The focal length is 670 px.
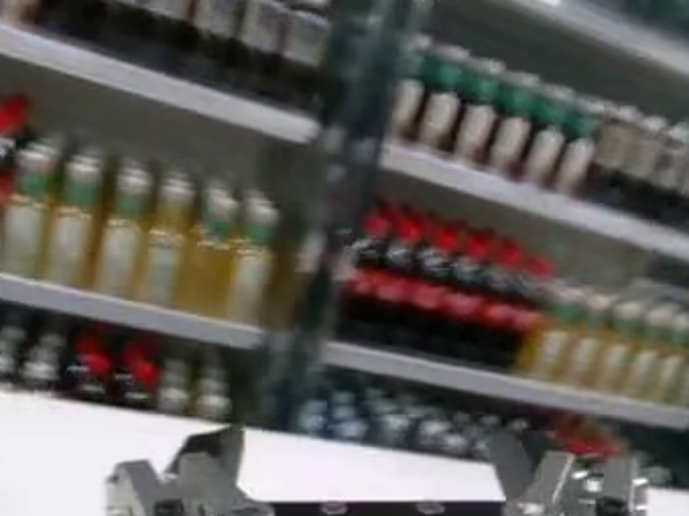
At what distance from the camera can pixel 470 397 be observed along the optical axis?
5.092 ft

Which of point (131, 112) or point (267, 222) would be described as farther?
point (131, 112)

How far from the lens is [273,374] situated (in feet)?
3.546

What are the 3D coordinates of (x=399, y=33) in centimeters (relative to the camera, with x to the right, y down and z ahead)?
(8.1, -33.2, 100.5)

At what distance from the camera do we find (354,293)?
1.192m

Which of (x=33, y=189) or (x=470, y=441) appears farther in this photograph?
(x=470, y=441)

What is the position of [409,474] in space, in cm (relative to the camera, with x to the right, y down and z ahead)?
(6.2, 20.7, 63.6)

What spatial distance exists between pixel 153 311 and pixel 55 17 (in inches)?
18.61

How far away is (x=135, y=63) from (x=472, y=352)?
2.602 ft

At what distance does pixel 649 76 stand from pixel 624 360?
60.3 cm

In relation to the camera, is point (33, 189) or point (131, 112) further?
point (131, 112)

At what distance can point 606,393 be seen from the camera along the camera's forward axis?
139.4cm

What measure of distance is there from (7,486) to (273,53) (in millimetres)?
827

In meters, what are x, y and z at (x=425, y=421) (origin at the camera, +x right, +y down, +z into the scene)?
(0.158, 0.321, 1.308)

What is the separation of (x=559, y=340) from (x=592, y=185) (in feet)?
1.017

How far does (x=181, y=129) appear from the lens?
1332 millimetres

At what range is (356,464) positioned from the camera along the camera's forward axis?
0.621 meters

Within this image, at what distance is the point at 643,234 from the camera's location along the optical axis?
1.320 meters

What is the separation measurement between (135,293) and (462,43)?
850 mm

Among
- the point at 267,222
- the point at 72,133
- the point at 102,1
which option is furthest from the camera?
the point at 72,133

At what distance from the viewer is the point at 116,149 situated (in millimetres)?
1304

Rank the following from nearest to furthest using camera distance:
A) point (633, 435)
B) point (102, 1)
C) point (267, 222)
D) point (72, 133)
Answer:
point (102, 1) → point (267, 222) → point (72, 133) → point (633, 435)

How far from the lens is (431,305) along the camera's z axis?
48.92 inches
